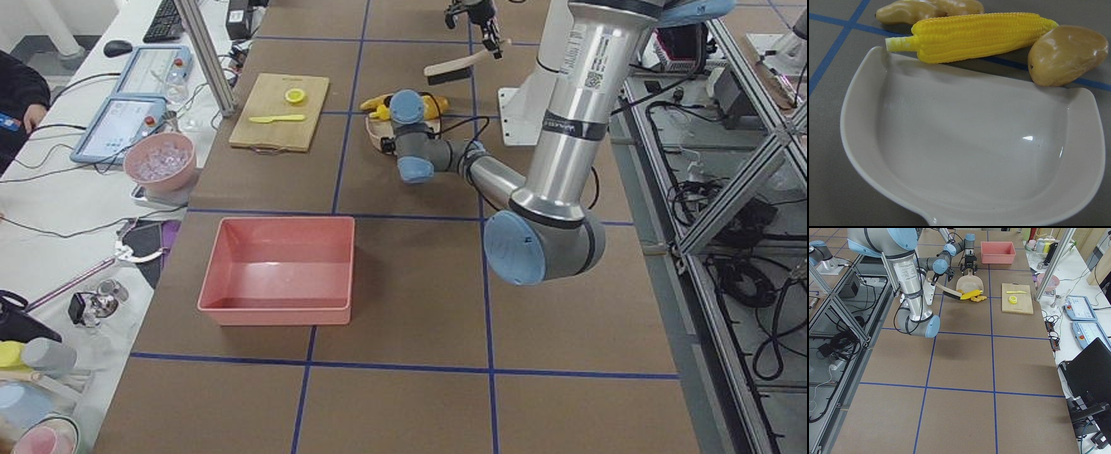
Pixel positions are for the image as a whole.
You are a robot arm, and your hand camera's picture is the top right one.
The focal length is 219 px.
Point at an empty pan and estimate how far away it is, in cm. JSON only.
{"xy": [973, 156], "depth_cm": 21.5}
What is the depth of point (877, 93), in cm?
23.4
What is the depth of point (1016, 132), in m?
0.230
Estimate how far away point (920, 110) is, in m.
0.232
